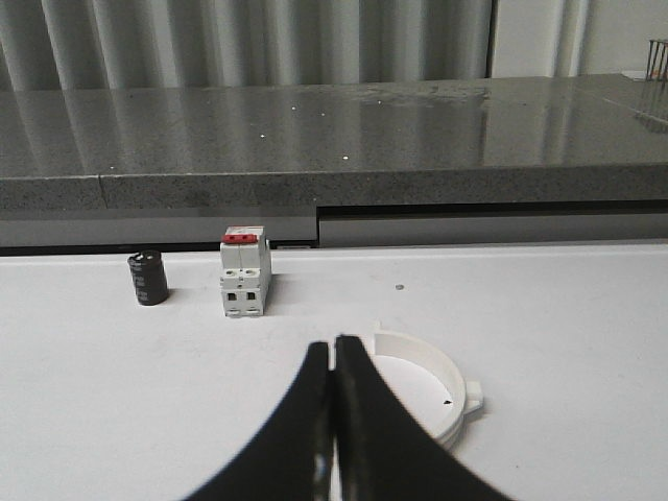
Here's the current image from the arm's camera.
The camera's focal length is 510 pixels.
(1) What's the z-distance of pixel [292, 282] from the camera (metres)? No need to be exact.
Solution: 0.53
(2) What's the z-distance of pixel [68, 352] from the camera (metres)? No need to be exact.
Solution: 0.44
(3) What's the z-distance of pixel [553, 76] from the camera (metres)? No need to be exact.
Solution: 1.06
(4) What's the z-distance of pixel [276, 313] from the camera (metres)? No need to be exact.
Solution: 0.48
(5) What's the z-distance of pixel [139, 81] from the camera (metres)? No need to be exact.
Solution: 1.11
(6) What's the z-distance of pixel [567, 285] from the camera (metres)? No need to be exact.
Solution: 0.51
